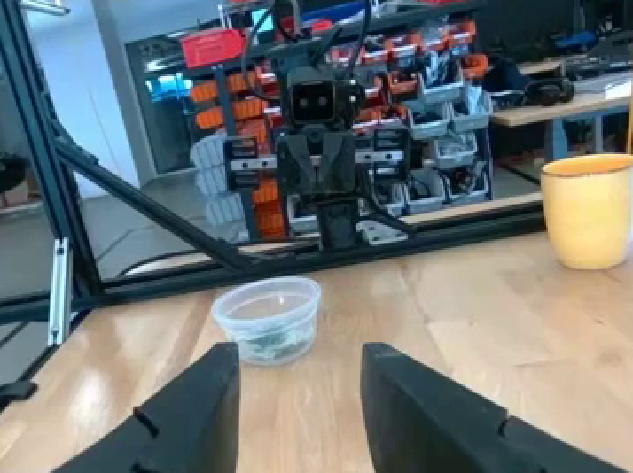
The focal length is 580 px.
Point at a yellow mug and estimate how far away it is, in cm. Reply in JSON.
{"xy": [596, 185], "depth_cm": 53.0}
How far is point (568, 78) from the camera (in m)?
2.288
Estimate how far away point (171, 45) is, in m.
5.212
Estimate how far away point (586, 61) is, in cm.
239.6
